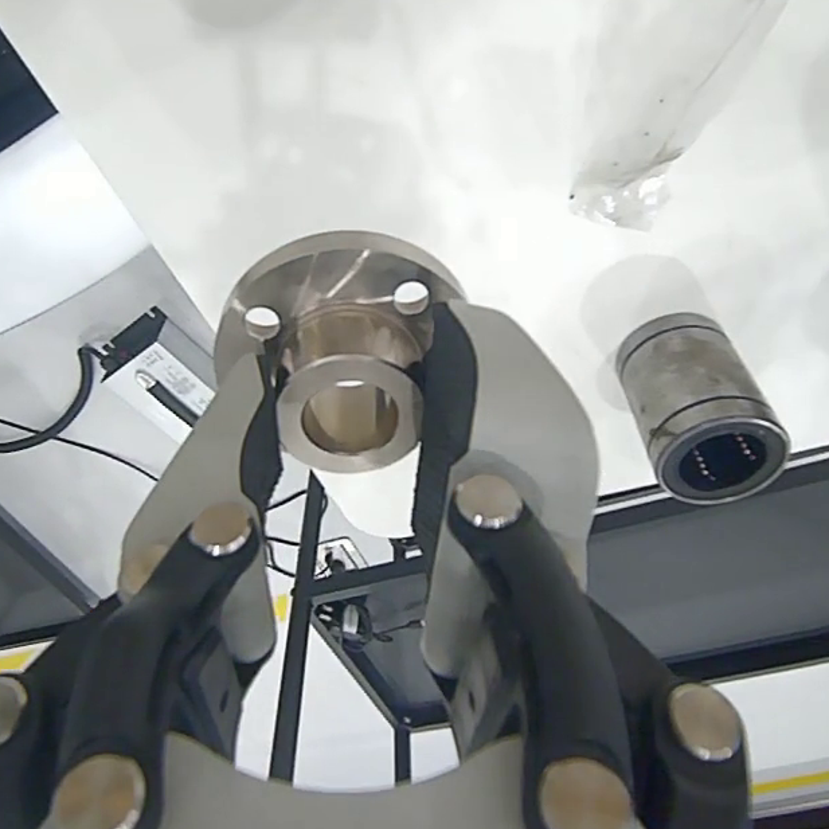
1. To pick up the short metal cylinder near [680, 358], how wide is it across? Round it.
5 cm, roughly.
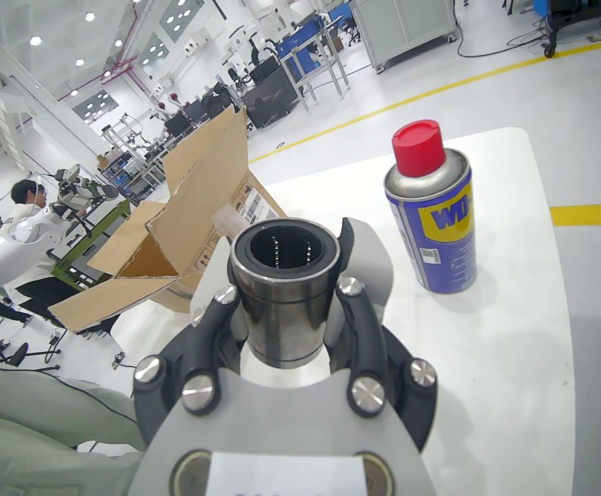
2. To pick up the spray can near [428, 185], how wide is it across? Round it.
6 cm, roughly.
